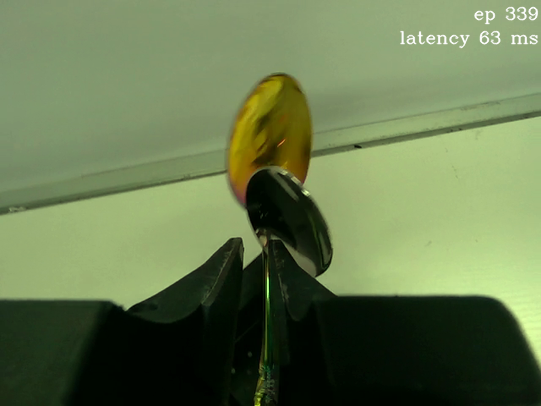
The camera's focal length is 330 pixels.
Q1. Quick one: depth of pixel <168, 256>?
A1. Roughly 12.3 inches.

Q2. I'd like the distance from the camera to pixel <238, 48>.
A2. Roughly 9.5 inches.

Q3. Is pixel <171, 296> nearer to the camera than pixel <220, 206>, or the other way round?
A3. Pixel <171, 296>.

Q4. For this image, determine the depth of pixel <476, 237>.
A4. Roughly 11.4 inches.

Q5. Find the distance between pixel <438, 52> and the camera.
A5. Roughly 10.7 inches.

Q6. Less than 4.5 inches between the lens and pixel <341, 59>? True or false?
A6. False.

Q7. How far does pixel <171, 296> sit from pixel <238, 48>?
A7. Roughly 8.3 inches.

